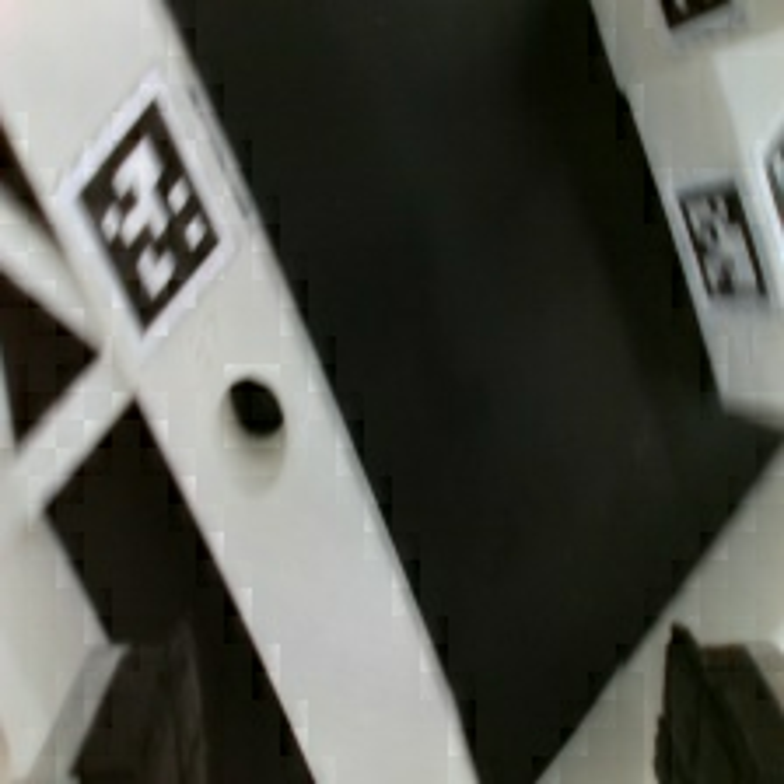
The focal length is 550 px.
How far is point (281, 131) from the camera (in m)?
0.143
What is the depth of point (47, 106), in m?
0.109
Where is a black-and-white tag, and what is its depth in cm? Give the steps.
Pixel: (719, 232)
Edge pixels: (694, 254), (751, 236)
Apparent size = sqrt((751 - 694)**2 + (254 - 236)**2) = 60 px
Real size ~ 1.6 cm
Distance from the camera = focal length * real size / apparent size = 550 * 1.6 / 60 = 14.7 cm
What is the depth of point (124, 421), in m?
0.144
